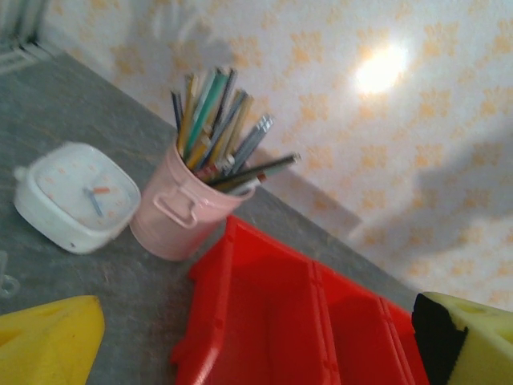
Determine whether the white clock must move left or right to become horizontally centred in the image. right
The pink cup stays where it is. Does the white clock need to be moved left or right to reach it? right
Does the white clock measure narrower than 200 mm? (yes/no) Yes
